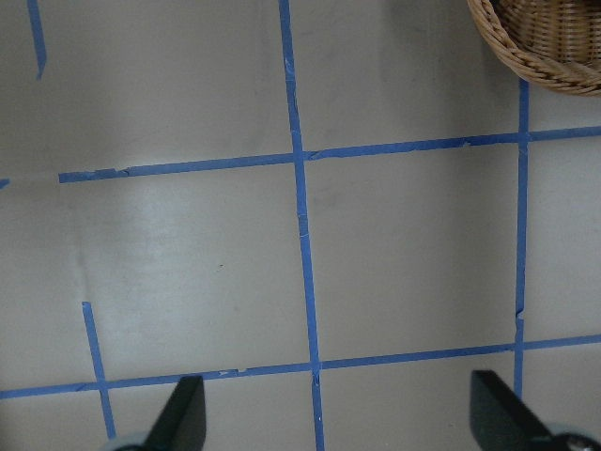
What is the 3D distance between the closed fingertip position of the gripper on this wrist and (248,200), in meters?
0.320

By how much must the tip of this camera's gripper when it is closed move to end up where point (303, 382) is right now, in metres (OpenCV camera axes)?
(-0.010, 0.125, 0.348)

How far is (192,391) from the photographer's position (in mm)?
133

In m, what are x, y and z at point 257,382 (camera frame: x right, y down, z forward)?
(-0.052, 0.182, 0.506)

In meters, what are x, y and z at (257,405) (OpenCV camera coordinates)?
(-0.052, 0.211, 0.512)

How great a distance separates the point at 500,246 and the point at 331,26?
11.58 inches

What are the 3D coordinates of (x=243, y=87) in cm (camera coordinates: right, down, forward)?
(-5.9, -13.8, 43.7)

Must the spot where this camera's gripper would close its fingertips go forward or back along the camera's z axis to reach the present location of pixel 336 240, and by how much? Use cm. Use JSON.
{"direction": "forward", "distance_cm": 31.3}

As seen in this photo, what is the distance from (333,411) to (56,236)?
1.205 feet

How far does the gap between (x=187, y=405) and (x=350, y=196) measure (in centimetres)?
35.8

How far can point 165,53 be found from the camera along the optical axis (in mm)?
429

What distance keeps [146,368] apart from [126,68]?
0.326 m

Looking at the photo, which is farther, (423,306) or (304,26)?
(423,306)

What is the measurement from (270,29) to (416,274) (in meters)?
0.298

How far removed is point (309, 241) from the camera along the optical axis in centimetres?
47.2

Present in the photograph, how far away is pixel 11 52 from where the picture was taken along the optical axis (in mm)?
424

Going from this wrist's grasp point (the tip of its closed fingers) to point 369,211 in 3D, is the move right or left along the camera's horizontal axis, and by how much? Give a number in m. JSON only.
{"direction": "right", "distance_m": 0.060}

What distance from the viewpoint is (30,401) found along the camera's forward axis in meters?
0.503

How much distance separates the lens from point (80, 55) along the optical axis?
42.7cm

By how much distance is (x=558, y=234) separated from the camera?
0.479 m

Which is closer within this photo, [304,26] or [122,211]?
[304,26]

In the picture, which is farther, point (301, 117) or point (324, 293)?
point (324, 293)

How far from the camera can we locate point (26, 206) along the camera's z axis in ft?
1.496

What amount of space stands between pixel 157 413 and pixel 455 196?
42.0cm

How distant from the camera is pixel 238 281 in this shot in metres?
0.480
